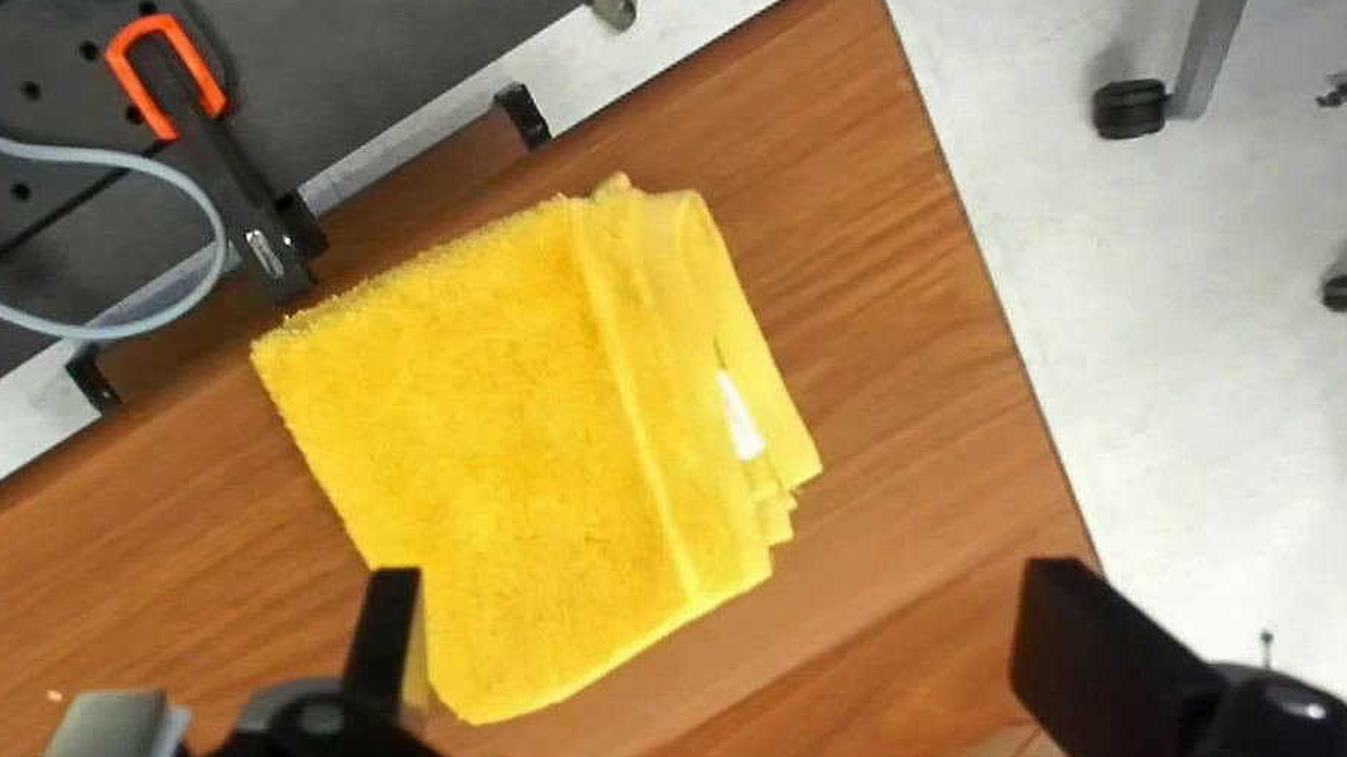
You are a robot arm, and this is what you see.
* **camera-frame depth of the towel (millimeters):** 414
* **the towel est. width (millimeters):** 175
